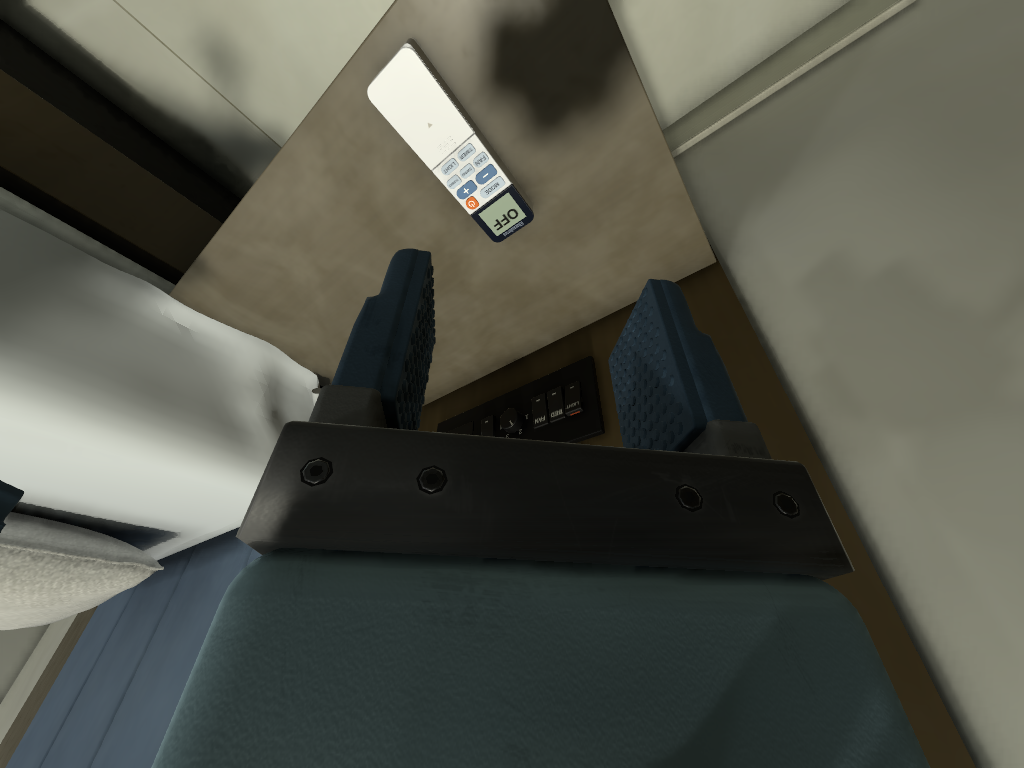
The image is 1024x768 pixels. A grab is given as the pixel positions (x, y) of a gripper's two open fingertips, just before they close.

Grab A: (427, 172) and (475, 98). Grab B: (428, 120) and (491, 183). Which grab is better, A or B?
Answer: A

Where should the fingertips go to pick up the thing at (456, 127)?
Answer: [[432, 178], [493, 126]]

